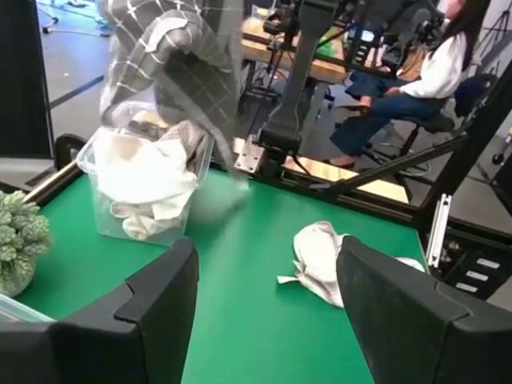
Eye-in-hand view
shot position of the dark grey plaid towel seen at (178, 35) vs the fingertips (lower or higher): higher
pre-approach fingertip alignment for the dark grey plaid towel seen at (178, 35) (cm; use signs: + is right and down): -8.7, -9.9
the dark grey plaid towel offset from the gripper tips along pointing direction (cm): 41.0
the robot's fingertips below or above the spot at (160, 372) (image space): above
